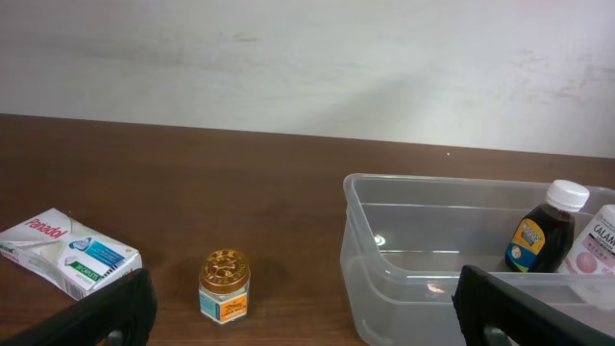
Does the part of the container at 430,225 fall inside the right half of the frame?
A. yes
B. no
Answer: A
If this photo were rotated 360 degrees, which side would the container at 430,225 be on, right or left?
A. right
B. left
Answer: A
